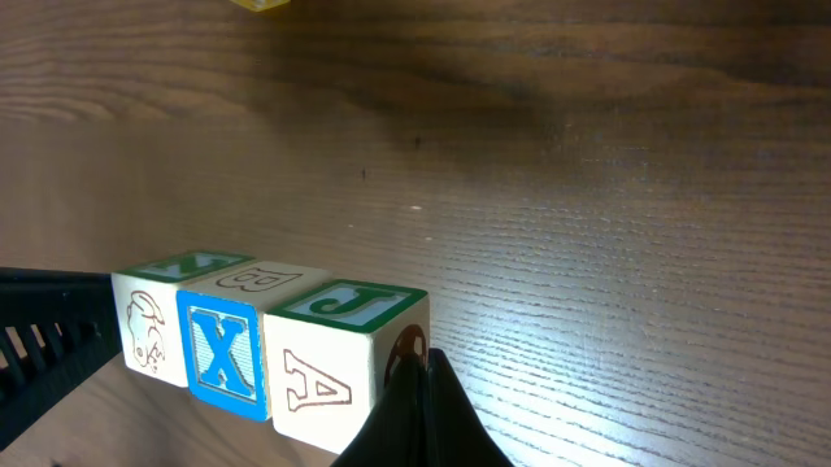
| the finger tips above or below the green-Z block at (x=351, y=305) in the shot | below |
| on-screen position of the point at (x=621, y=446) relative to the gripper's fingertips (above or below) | below |
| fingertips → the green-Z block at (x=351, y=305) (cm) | 2.3 |
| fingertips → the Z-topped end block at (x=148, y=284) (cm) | 7.8 |
